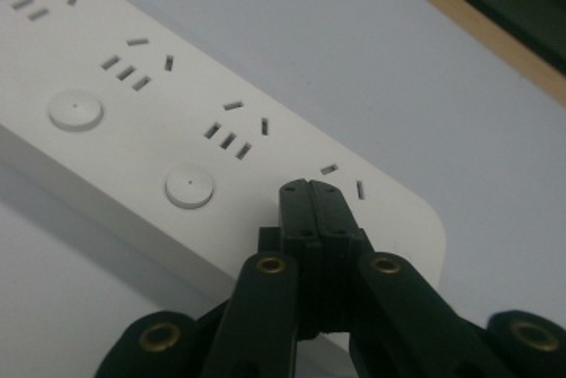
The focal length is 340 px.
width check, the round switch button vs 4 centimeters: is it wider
No

